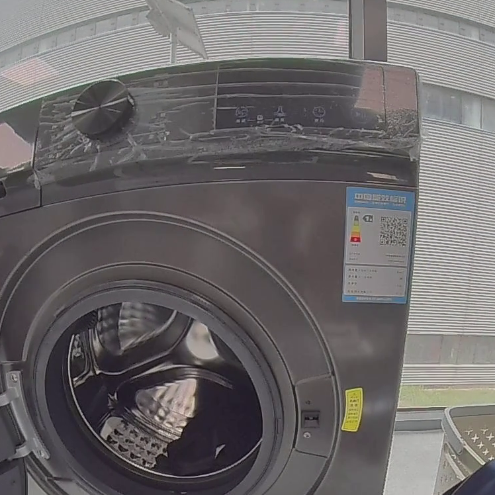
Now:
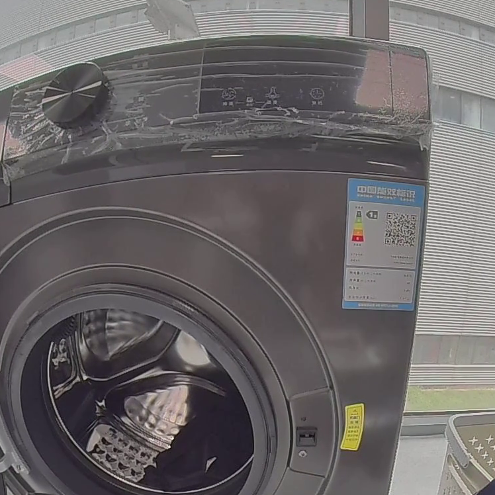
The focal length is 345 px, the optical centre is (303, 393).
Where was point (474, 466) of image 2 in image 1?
[468, 452]
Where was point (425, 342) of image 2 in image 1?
[427, 342]
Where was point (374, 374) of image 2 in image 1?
[370, 363]
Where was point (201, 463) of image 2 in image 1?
[211, 449]
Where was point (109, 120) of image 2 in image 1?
[134, 133]
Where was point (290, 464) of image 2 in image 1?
[296, 445]
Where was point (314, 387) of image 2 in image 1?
[317, 373]
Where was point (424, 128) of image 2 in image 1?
[413, 141]
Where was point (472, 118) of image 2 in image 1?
[472, 117]
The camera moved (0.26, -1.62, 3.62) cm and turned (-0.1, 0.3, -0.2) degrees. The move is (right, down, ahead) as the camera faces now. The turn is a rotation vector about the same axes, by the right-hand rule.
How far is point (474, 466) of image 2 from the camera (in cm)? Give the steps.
In image 1: (468, 452)
Lens distortion: too large to triangulate
Depth by eye ~ 49.7 cm
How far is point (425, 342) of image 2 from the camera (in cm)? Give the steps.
In image 1: (427, 342)
Lens distortion: too large to triangulate
Depth by eye ~ 114.2 cm
